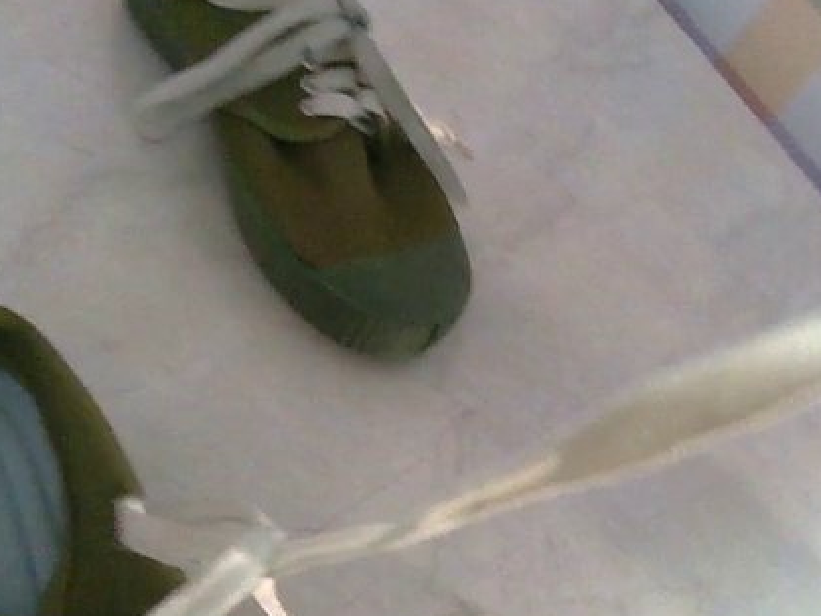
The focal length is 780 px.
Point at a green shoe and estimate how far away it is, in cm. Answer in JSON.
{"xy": [340, 180], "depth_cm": 32.5}
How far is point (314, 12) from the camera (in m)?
0.31
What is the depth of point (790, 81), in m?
0.75
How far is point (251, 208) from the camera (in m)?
0.32
